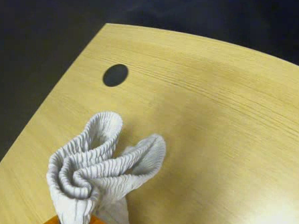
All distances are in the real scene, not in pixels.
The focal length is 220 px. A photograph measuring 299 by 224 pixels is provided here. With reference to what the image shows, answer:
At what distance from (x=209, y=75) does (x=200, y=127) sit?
8.2 centimetres

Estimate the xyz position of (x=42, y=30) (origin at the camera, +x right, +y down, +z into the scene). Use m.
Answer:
(-0.196, -0.190, 0.358)

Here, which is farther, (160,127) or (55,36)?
(55,36)

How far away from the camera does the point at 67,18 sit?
39.3 cm

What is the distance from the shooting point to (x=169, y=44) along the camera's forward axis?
32.5 cm

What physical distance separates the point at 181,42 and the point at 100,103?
0.166 meters

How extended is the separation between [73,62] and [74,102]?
153 mm

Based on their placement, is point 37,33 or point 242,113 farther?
point 37,33

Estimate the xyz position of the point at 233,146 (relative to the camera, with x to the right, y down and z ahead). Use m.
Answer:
(0.088, 0.036, 0.206)

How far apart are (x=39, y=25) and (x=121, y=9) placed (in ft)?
0.679

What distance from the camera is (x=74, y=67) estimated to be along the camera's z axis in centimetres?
40.2

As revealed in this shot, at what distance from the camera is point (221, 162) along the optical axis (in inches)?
7.93

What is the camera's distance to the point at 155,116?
26.2cm

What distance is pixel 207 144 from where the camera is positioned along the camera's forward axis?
21.9cm

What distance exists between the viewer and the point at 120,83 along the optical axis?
0.317m

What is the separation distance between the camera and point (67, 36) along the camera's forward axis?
0.411 metres
